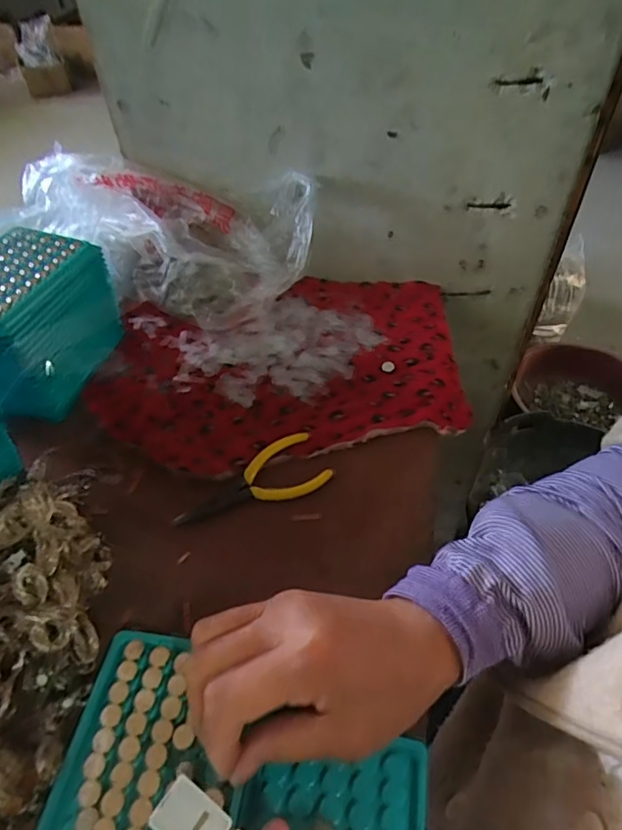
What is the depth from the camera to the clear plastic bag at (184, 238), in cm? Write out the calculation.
Opposite edges: (14, 216), (310, 245)
Physical size across the line of sight ≈ 30.7 cm
Apparent size = √((310 − 14)² + (245 − 216)²) = 297 px
Focal length ≈ 520 px
Distance from the camera = focal length × physical size / apparent size = 520 × 30.7 / 297 = 53.8 cm
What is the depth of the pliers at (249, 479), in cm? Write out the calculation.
Opposite edges: (173, 524), (333, 472)
Physical size across the line of sight ≈ 13.0 cm
Apparent size = √((333 − 173)² + (524 − 472)²) = 168 px
Distance from the camera = focal length × physical size / apparent size = 520 × 13.0 / 168 = 40.2 cm
